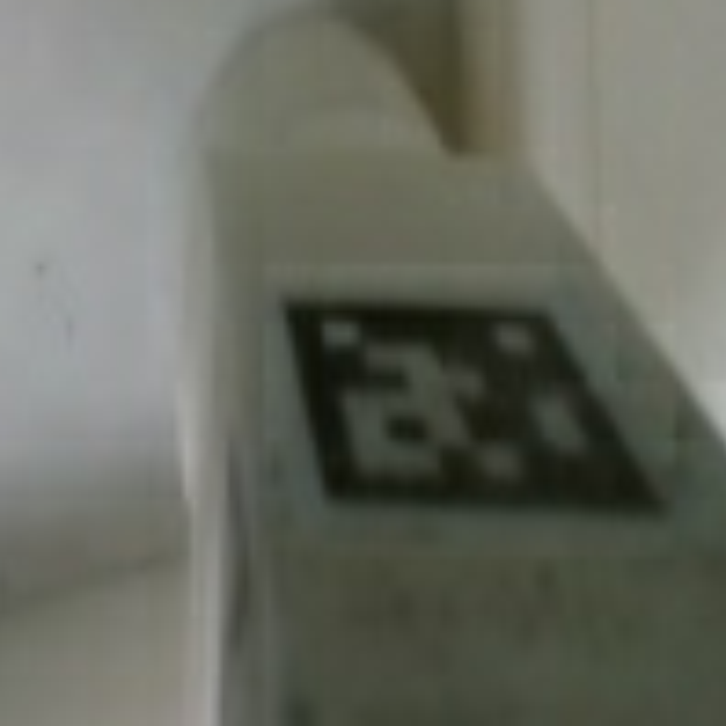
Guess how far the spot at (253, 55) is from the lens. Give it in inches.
5.3 in
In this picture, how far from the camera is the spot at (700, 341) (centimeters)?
12.3 cm
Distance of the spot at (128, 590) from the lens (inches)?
5.6 in
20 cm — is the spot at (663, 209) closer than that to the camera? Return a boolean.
True
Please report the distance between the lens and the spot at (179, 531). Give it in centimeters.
14.5 cm
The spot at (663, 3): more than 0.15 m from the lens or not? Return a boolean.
False
